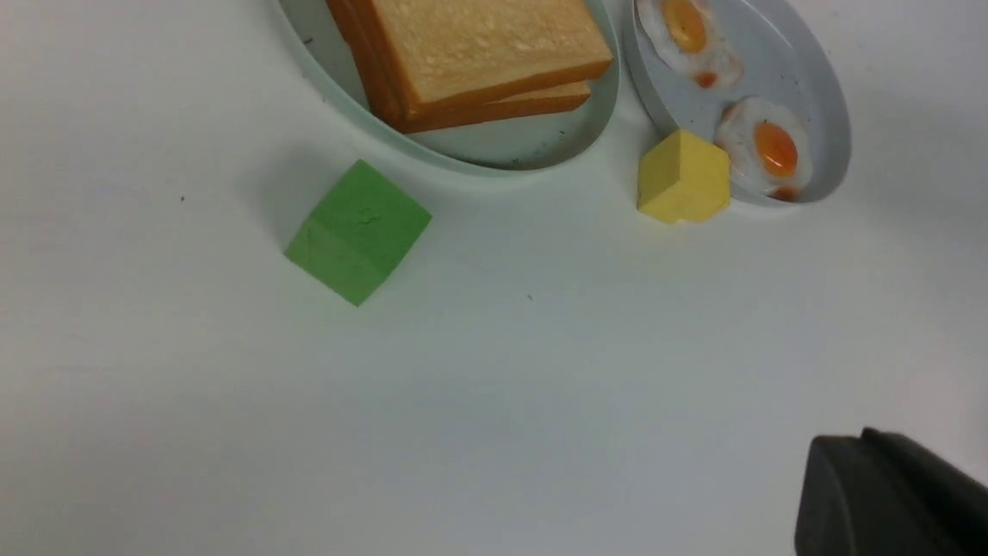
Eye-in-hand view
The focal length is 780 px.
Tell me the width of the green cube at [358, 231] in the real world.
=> approx. 3.6 centimeters
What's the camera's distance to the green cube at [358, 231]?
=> approx. 28.4 centimeters
